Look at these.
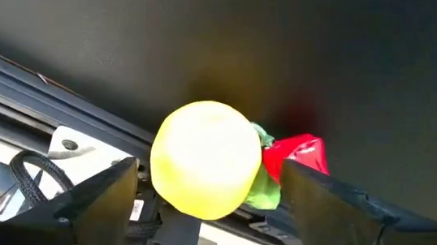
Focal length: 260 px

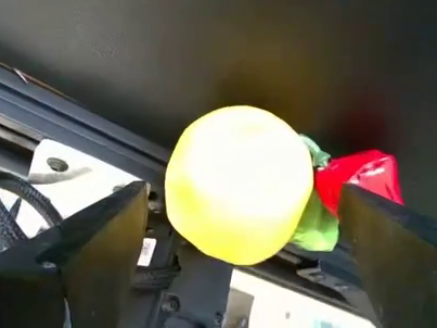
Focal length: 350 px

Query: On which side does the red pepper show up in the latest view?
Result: Right.
